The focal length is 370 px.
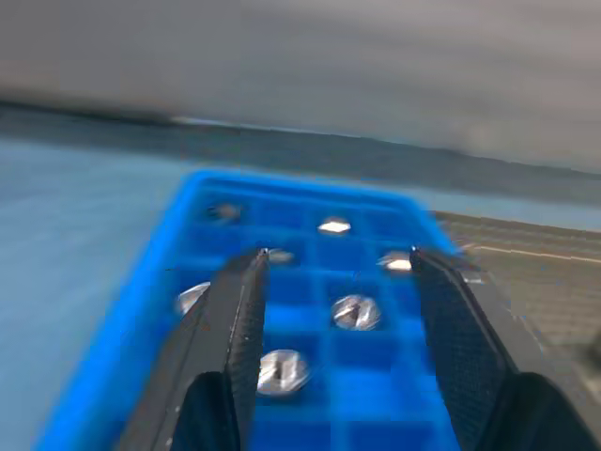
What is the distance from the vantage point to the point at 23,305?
0.246m

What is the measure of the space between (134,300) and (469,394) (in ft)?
0.561

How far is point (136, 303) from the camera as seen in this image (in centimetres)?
19.0

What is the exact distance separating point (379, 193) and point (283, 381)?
0.234 meters

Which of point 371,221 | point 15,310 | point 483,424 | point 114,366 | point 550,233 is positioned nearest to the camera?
point 483,424

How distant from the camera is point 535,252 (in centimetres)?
44.1

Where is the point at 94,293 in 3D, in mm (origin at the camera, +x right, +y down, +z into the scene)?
(-151, 48, 266)

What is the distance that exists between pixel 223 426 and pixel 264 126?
0.653m

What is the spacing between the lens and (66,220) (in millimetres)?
342

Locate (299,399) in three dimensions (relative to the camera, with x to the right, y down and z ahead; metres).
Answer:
(-0.002, 0.087, 0.186)

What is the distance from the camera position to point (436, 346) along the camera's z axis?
8.5 centimetres

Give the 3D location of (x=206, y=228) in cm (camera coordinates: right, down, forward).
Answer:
(-8.0, 0.1, 30.6)

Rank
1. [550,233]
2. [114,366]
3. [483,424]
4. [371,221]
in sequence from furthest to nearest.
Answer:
[550,233] → [371,221] → [114,366] → [483,424]

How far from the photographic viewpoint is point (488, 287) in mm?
75

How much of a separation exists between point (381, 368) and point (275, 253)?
12.1cm

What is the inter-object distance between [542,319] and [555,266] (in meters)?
0.126

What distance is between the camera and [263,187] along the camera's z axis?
0.359 metres

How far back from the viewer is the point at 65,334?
0.755ft

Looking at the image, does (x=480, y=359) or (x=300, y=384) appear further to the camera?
(x=300, y=384)

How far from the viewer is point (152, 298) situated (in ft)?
0.672

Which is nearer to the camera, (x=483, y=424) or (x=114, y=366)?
(x=483, y=424)

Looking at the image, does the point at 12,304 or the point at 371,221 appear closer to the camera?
the point at 12,304
